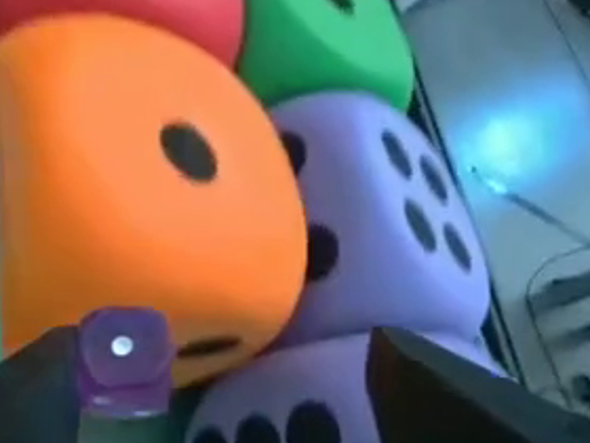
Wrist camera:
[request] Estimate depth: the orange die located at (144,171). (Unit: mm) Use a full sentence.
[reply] The camera's distance to the orange die located at (144,171) comes out to 149 mm.
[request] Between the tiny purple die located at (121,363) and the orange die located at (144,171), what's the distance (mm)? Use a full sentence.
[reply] distance from the tiny purple die located at (121,363) to the orange die located at (144,171) is roughly 60 mm
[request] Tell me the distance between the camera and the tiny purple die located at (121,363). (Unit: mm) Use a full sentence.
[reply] The tiny purple die located at (121,363) has a depth from the camera of 99 mm.
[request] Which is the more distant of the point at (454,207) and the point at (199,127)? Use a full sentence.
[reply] Looking at the point at (454,207) and the point at (199,127), the one further back is the point at (454,207).
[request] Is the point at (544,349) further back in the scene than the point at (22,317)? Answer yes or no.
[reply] Yes.
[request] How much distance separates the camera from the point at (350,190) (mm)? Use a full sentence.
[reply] From the lens, the point at (350,190) is about 207 mm away.
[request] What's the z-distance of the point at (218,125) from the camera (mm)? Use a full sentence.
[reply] The scene depth at the point at (218,125) is 178 mm.
